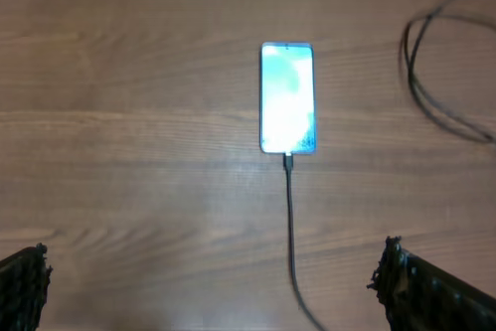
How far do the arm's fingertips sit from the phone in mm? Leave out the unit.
400
